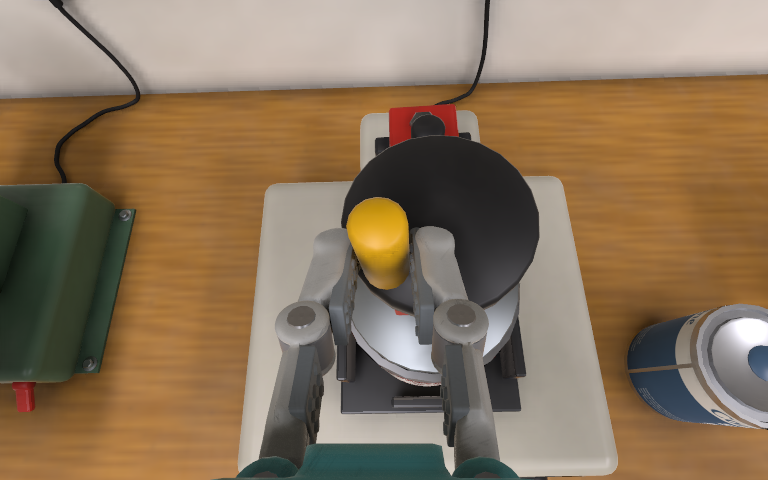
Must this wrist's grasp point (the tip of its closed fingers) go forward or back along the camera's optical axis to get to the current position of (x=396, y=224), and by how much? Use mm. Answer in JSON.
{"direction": "back", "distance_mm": 19}

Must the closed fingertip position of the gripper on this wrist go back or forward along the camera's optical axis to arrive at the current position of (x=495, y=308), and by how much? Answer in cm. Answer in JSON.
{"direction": "forward", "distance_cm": 10.1}

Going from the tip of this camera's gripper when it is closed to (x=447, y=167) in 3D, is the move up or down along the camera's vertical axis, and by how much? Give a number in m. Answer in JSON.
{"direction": "up", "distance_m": 0.037}

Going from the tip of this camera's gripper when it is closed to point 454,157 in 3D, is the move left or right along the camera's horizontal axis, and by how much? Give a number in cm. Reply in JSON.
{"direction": "right", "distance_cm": 2.7}

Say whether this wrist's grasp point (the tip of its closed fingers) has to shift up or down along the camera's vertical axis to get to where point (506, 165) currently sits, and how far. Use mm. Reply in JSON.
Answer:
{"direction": "up", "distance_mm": 37}

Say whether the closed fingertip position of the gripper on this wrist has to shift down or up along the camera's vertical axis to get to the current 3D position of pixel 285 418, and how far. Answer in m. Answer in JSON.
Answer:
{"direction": "down", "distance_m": 0.026}

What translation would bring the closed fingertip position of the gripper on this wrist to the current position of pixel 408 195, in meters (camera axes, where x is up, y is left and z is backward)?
(0.026, -0.009, -0.029)

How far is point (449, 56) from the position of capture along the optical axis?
1.920ft

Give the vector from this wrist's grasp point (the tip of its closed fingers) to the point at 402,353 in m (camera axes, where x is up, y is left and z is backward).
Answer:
(-0.052, -0.010, -0.096)

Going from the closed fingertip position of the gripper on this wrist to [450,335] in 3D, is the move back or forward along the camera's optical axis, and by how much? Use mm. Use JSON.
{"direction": "back", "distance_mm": 30}

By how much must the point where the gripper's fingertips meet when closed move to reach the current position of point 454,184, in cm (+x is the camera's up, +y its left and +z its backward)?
(3.0, -2.6, -2.9)

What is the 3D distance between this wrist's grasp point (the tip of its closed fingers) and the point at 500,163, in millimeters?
66

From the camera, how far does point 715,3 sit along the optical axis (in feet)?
1.680

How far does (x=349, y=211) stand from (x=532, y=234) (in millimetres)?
66

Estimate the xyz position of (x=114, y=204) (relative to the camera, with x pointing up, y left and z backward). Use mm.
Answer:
(51, 385, -570)

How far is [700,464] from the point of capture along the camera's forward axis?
0.436 meters

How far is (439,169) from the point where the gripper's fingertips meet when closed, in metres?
0.052

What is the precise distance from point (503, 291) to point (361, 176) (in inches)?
2.63

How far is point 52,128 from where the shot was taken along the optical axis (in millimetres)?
621

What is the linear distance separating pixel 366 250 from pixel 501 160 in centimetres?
7.7
